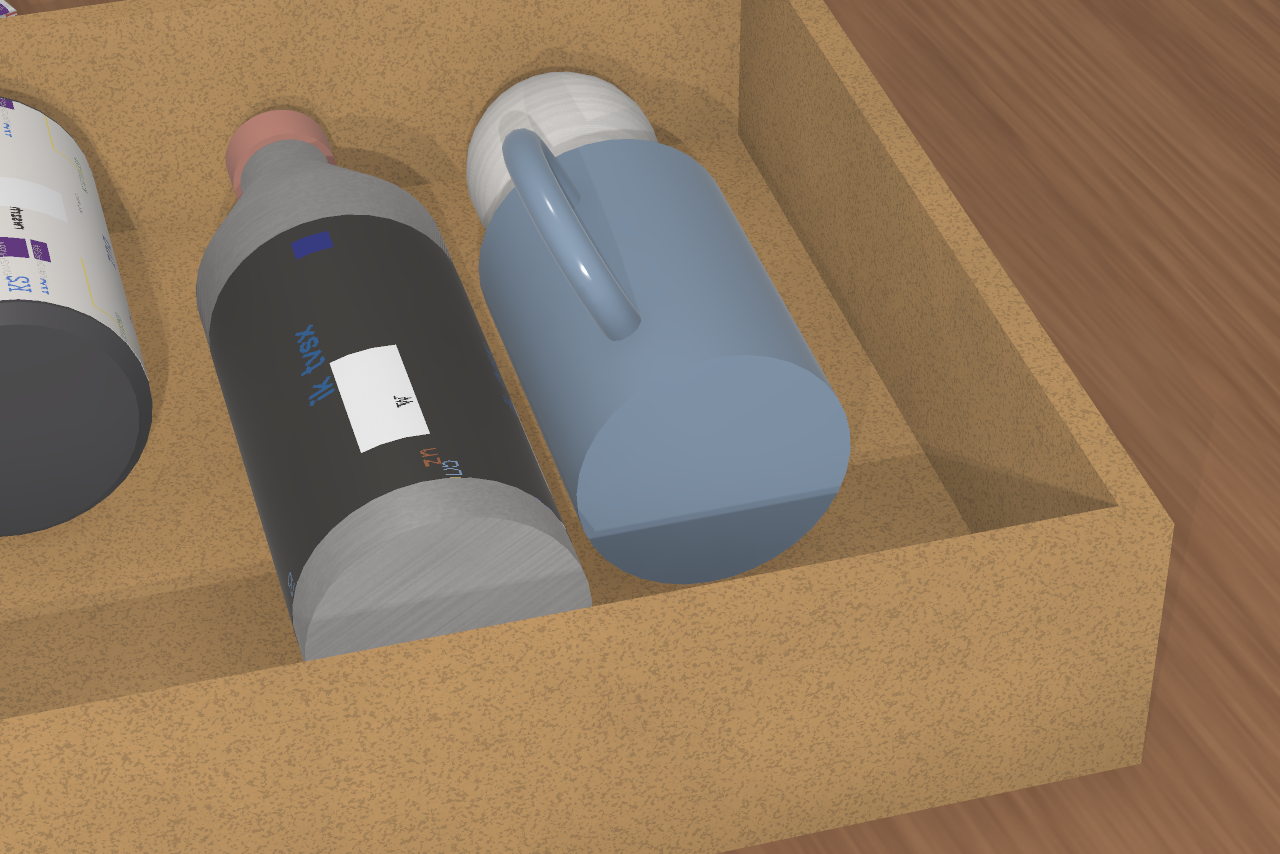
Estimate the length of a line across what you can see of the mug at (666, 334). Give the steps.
Physical size ≈ 6.9 cm
Edge pixels: (526, 395), (775, 288)
Size in the image = √((775 − 526)² + (395 − 288)²) = 271 px
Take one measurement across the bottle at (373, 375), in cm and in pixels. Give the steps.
Physical size ≈ 6.8 cm
Edge pixels: (230, 419), (486, 341)
Size in the image = √((486 − 230)² + (419 − 341)²) = 268 px
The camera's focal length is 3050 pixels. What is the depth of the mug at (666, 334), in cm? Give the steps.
Distance from the camera = focal length × physical size / size in the image = 3050 × 6.9 / 271 = 77.7 cm
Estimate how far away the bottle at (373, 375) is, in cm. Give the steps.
Distance from the camera = focal length × physical size / size in the image = 3050 × 6.8 / 268 = 77.4 cm
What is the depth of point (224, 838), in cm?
66.3
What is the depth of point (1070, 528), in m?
0.686
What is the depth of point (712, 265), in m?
0.772
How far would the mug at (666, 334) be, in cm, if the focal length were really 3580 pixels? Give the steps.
Distance from the camera = focal length × physical size / size in the image = 3580 × 6.9 / 271 = 91.2 cm
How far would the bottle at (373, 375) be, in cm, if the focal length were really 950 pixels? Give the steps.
Distance from the camera = focal length × physical size / size in the image = 950 × 6.8 / 268 = 24.1 cm
